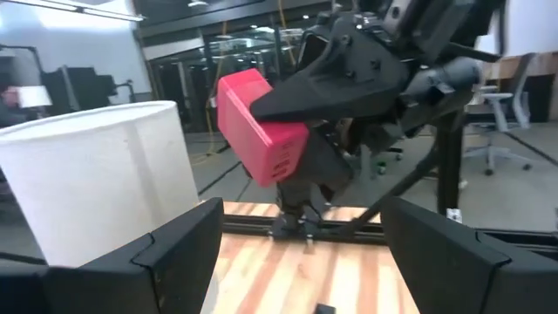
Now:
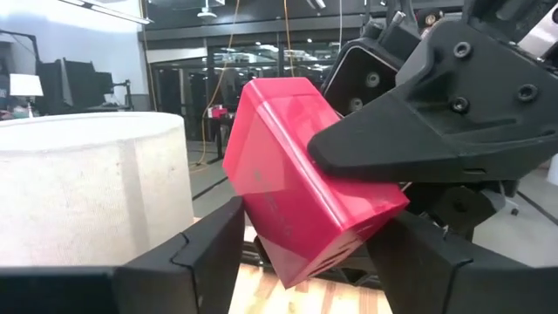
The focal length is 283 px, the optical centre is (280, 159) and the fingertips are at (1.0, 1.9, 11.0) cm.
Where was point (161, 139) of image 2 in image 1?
[158, 120]
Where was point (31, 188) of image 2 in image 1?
[56, 167]
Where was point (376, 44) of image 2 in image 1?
[325, 29]
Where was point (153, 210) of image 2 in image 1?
[159, 176]
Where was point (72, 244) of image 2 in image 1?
[97, 216]
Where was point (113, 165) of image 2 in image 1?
[121, 142]
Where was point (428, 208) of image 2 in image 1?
[360, 140]
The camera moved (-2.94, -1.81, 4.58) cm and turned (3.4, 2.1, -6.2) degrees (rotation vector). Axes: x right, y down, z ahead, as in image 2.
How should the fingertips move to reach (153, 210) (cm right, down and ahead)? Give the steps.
In image 1: (159, 176)
Lens distortion: small
With the camera's turn undone = (159, 176) rotated by (-3.4, -2.1, 6.2) degrees = (144, 179)
Parallax in y = 179 - 210 = -31 px
Pixels from centre = 179 - 159 = 20 px
Depth = (focal length * move down - pixels from centre * move ahead) / parallax = (283 * (-1.81) - 20 * 4.58) / (-31) = (-512.23 - 91.6) / (-31) = -603.83 / (-31) = 19.5 cm
Right of the camera = (x - centre x) * depth / focal length = (153 - 280) * 19.5 / 283 = -8.8 cm
Down from the camera = (y - centre y) * depth / focal length = (210 - 159) * 19.5 / 283 = 3.5 cm
Offset = (right, down, depth) - fingertips = (-8.8, 3.5, 19.5) - (1.0, 1.9, 11.0) = (-9.8, 1.6, 8.5) cm
Between the fingers? no
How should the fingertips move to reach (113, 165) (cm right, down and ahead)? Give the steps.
In image 1: (121, 142)
Lens distortion: small
With the camera's turn undone = (121, 142) rotated by (-3.4, -2.1, 6.2) degrees = (110, 141)
Parallax in y = 141 - 165 = -24 px
Pixels from centre = 141 - 159 = -18 px
Depth = (focal length * move down - pixels from centre * move ahead) / parallax = (283 * (-1.81) - (-18) * 4.58) / (-24) = (-512.23 - (-82.44)) / (-24) = -429.79 / (-24) = 17.9 cm
Right of the camera = (x - centre x) * depth / focal length = (113 - 280) * 17.9 / 283 = -10.6 cm
Down from the camera = (y - centre y) * depth / focal length = (165 - 159) * 17.9 / 283 = 0.4 cm
Offset = (right, down, depth) - fingertips = (-10.6, 0.4, 17.9) - (1.0, 1.9, 11.0) = (-11.6, -1.5, 6.9) cm
Between the fingers? no
